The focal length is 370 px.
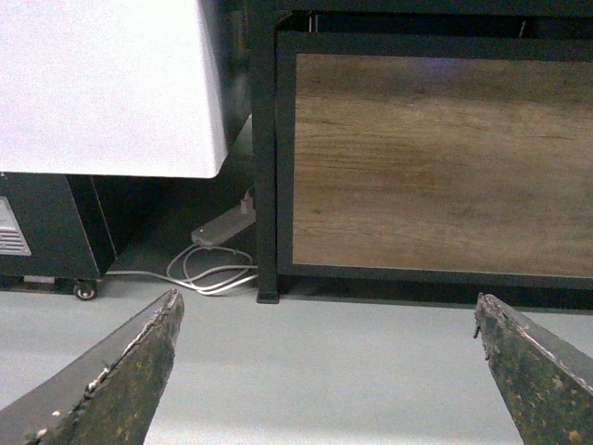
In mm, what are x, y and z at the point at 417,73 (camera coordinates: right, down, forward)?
(182, -227, 548)

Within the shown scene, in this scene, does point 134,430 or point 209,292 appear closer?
point 134,430

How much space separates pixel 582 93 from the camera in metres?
0.550

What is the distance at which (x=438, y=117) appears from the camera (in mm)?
579

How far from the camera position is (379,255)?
73.9 centimetres

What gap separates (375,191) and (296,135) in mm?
173

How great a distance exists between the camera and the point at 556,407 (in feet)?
0.241

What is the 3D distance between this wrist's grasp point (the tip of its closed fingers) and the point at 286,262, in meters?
0.673

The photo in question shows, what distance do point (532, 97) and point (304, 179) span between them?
377 mm

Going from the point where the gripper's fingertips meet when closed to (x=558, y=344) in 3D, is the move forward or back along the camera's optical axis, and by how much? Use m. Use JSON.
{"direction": "back", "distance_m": 0.024}

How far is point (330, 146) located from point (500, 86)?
0.271 metres

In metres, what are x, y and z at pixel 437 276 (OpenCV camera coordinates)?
(0.291, 0.104, 0.753)

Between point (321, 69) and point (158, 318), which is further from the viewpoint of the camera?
point (321, 69)

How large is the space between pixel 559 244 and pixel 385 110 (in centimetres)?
43.4

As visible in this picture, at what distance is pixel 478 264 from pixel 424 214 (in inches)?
6.60

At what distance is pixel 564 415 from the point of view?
71 mm

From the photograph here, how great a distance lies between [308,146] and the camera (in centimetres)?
62.7

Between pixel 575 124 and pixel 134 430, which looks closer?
pixel 134 430

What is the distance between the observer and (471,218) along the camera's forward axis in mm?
676

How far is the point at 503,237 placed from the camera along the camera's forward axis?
695 mm

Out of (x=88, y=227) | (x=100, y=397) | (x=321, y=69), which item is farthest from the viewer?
(x=88, y=227)

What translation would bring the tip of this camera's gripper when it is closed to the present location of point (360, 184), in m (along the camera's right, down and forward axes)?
(0.107, -0.094, 0.555)

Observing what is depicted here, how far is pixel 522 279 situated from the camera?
2.435 feet

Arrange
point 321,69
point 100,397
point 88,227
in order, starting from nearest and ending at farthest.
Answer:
point 100,397 → point 321,69 → point 88,227

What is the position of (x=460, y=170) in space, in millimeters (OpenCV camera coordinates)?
(281, -95, 626)

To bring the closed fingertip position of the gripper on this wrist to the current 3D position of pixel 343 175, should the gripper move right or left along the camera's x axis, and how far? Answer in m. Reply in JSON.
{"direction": "right", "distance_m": 0.075}

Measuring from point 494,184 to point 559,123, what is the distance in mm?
129
